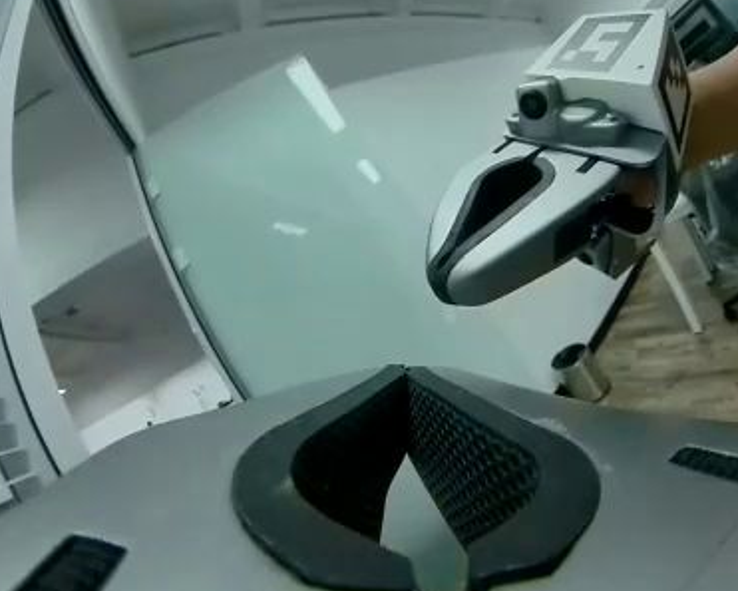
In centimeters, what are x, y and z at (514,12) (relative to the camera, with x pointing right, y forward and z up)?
(203.3, 271.4, 387.4)

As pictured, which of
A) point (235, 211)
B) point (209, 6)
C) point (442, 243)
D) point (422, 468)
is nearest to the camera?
point (422, 468)

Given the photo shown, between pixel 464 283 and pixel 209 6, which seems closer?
pixel 464 283

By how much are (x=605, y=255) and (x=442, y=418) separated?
0.18 metres

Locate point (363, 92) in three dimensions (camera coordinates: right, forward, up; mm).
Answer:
(-64, 1775, 1398)

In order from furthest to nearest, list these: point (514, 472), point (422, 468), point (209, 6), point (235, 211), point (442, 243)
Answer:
1. point (209, 6)
2. point (235, 211)
3. point (442, 243)
4. point (422, 468)
5. point (514, 472)

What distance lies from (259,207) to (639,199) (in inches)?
32.07

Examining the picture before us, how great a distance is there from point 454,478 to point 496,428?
0.03m

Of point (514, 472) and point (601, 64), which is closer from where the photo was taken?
point (514, 472)

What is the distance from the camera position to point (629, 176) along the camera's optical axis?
0.390ft

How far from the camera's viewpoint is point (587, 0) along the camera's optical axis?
2.20 meters

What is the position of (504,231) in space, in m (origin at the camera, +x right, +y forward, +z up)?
(0.067, 0.137, 0.030)

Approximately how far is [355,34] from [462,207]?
282.9 cm

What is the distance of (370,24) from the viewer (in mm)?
2046

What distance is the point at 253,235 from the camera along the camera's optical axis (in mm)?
765

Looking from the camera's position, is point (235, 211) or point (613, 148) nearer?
point (613, 148)

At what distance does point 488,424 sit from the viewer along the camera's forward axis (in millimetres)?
72

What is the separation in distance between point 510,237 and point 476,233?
0.061 feet

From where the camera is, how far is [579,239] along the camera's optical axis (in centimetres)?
14.0

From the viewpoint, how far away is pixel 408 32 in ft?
6.87

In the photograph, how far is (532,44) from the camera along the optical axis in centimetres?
250.0

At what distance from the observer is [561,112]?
13.0cm
